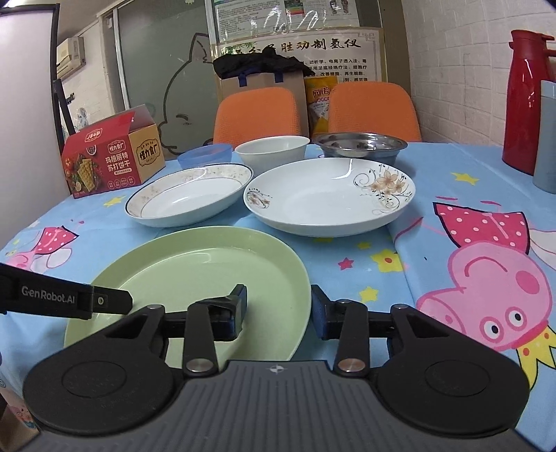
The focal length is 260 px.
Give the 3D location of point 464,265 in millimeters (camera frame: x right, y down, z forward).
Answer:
(150, 31, 168)

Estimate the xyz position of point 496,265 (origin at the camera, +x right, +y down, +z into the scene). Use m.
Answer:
(0.181, 0.033, 0.157)

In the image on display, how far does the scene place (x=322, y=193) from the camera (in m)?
0.309

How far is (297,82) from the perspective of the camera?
110.5cm

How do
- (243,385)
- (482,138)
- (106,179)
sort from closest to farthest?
(243,385)
(106,179)
(482,138)

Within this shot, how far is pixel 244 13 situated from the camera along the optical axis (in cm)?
106.6

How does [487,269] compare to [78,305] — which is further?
[487,269]

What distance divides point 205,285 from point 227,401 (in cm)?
13.8

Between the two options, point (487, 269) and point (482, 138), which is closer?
point (487, 269)

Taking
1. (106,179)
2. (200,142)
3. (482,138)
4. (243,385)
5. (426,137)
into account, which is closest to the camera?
(243,385)

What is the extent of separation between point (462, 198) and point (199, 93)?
1523mm

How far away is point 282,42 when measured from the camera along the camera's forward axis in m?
1.146

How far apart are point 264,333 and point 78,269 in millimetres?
237

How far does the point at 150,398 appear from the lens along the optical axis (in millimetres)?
41

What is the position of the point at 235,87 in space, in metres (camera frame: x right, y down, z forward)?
(-0.212, -0.688, 1.141)

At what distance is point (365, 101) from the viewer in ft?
2.854

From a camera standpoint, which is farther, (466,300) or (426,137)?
(426,137)

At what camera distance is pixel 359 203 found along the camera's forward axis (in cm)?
27.2

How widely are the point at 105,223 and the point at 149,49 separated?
1.569 m

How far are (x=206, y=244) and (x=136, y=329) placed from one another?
0.147 m

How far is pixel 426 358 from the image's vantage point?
5.3cm

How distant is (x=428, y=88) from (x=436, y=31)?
0.970 feet

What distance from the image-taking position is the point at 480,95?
542mm
